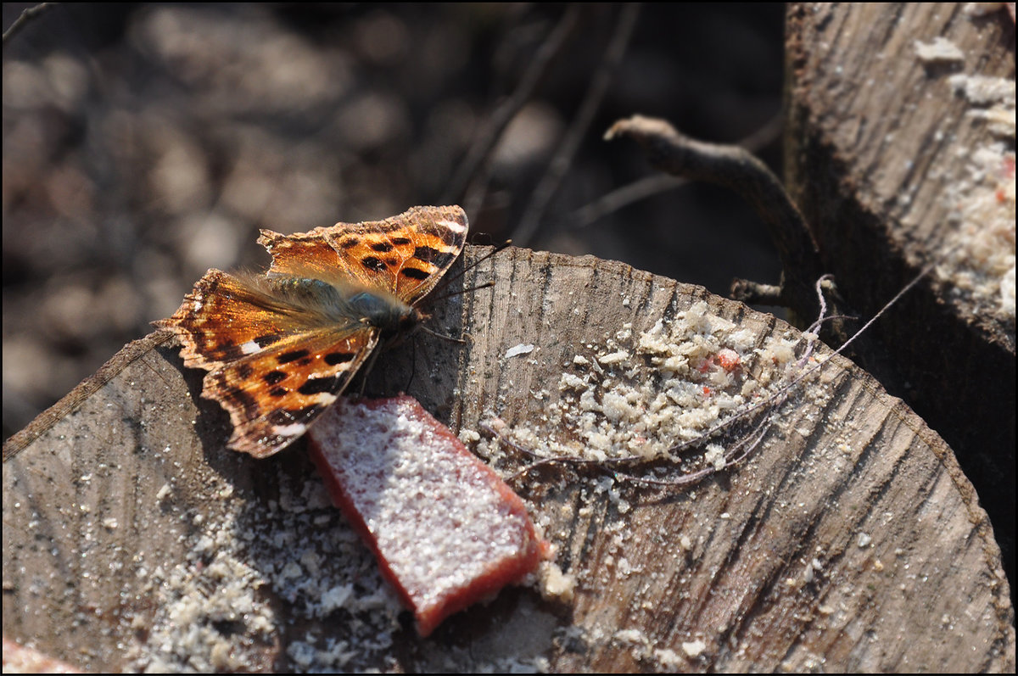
Question: Along its longest axis, how long is the butterfly near 309,316? Answer in a sentence.
Answer: A ruler laid along the butterfly near 309,316 would read about 50 mm.

Question: What would a ruler say the thin twig near 743,443 is, lengthwise? Answer in a sentence.
Answer: A ruler laid along the thin twig near 743,443 would read about 68 mm.

Question: In the actual world, the thin twig near 743,443 is how far from the dry stick near 745,187? Answer in a sentence.
Answer: The thin twig near 743,443 and the dry stick near 745,187 sit about 69 mm from each other.

